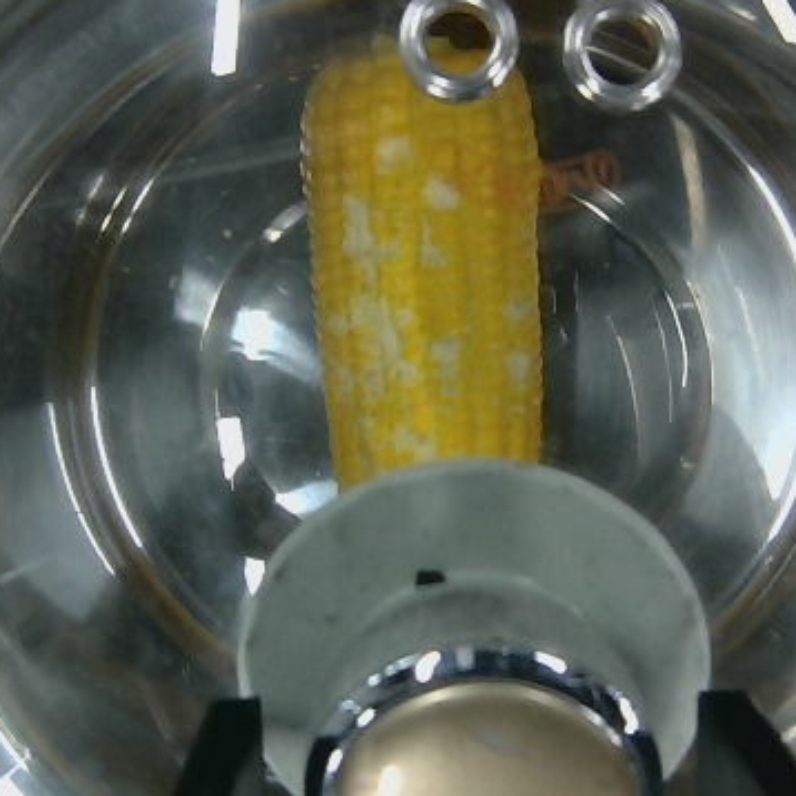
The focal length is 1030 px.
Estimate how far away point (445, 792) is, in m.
0.129
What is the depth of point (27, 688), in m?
0.218
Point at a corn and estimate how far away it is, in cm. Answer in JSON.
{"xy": [423, 185], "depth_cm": 20.2}
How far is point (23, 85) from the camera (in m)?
0.170
